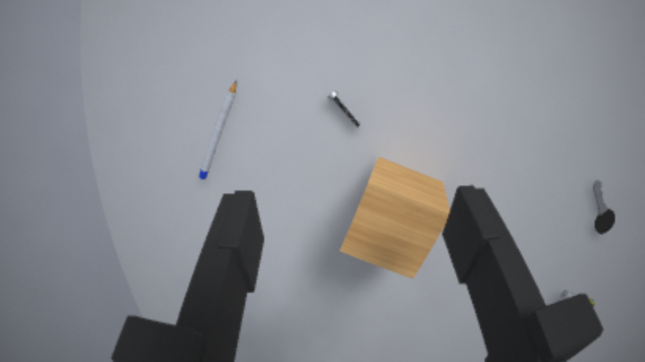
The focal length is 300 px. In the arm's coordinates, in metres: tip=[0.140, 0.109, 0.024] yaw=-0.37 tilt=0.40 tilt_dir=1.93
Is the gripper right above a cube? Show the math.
Cube: at (397, 219)
Going straight down, the gripper lands at: (382, 148)
Gap right in the image: about 0.014 m
Gap up in the image: about -0.026 m
Image right, in the arm's axes = (cos(yaw), sin(yaw)) = (cos(-0.37), sin(-0.37)) = (0.932, -0.362)
Image up, in the arm's axes = (-sin(yaw), cos(yaw)) = (0.362, 0.932)
Move = gap right * image right + gap up * image up = 0.014 * (0.932, -0.362) + (-0.026) * (0.362, 0.932) = (0.004, -0.029) m
Target = tip + move = (0.140, 0.109) + (0.004, -0.029) = (0.144, 0.080) m
Length of the move = sqrt(0.004^2 + (-0.029)^2) = 0.029 m
Lined up (within 0.02 m)? 0.029 >= 0.02, so no
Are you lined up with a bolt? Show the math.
Bolt: at (340, 104)
Going straight down, the gripper lands at: (382, 148)
Gap right in the image: about -0.028 m
Gap up in the image: about 0.030 m
Image right, in the arm's axes = (cos(yaw), sin(yaw)) = (cos(-0.37), sin(-0.37)) = (0.932, -0.362)
Image up, in the arm's axes = (-sin(yaw), cos(yaw)) = (0.362, 0.932)
Move = gap right * image right + gap up * image up = -0.028 * (0.932, -0.362) + 0.030 * (0.362, 0.932) = (-0.015, 0.038) m
Target = tip + move = (0.140, 0.109) + (-0.015, 0.038) = (0.125, 0.147) m
Length of the move = sqrt((-0.015)^2 + 0.038^2) = 0.041 m
Lined up (within 0.02 m)? 0.041 >= 0.02, so no
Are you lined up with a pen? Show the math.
Pen: at (217, 131)
Going straight down, the gripper lands at: (382, 148)
Gap right in the image: about -0.125 m
Gap up in the image: about 0.009 m
Image right, in the arm's axes = (cos(yaw), sin(yaw)) = (cos(-0.37), sin(-0.37)) = (0.932, -0.362)
Image up, in the arm's axes = (-sin(yaw), cos(yaw)) = (0.362, 0.932)
Move = gap right * image right + gap up * image up = -0.125 * (0.932, -0.362) + 0.009 * (0.362, 0.932) = (-0.113, 0.054) m
Target = tip + move = (0.140, 0.109) + (-0.113, 0.054) = (0.027, 0.163) m
Length of the move = sqrt((-0.113)^2 + 0.054^2) = 0.125 m
Lined up (within 0.02 m)? 0.125 >= 0.02, so no
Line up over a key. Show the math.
Key: at (604, 214)
Going straight down, the gripper lands at: (382, 148)
Gap right in the image: about 0.184 m
Gap up in the image: about -0.041 m
Image right, in the arm's axes = (cos(yaw), sin(yaw)) = (cos(-0.37), sin(-0.37)) = (0.932, -0.362)
Image up, in the arm's axes = (-sin(yaw), cos(yaw)) = (0.362, 0.932)
Move = gap right * image right + gap up * image up = 0.184 * (0.932, -0.362) + (-0.041) * (0.362, 0.932) = (0.157, -0.105) m
Target = tip + move = (0.140, 0.109) + (0.157, -0.105) = (0.297, 0.004) m
Length of the move = sqrt(0.157^2 + (-0.105)^2) = 0.189 m
Lined up to begin with (within 0.02 m)? 0.189 >= 0.02, so no
